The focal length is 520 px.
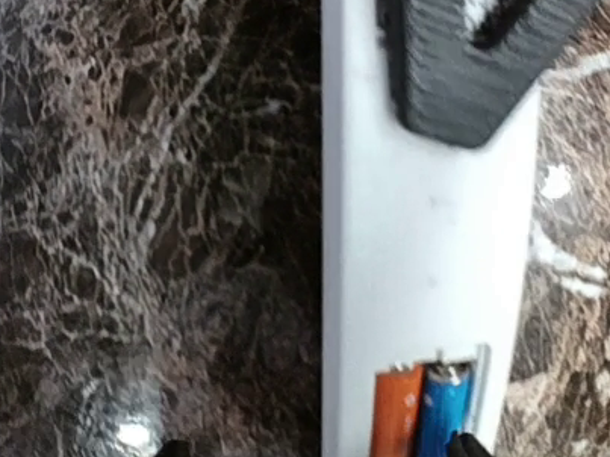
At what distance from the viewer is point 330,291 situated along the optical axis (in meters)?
0.091

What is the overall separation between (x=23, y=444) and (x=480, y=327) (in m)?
0.117

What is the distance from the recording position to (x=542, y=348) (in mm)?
131

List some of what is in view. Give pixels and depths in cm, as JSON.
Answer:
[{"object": "remote control", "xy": [429, 262], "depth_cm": 8.5}]

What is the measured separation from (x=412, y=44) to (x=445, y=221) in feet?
0.098

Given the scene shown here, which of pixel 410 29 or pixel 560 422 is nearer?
pixel 410 29

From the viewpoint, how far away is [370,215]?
0.081 metres

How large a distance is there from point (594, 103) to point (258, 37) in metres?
0.097

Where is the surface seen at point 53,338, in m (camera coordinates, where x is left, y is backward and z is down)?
(0.063, -0.118, 0.028)

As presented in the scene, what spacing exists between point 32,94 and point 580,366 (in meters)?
0.166

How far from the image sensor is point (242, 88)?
0.122 meters

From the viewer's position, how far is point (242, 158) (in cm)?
12.2

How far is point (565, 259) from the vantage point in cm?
13.1

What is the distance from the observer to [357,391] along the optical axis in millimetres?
91

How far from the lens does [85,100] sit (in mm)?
118

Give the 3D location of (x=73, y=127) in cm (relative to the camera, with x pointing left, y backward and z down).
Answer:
(5.7, -11.8, -2.4)

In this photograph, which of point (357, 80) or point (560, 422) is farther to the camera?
point (560, 422)
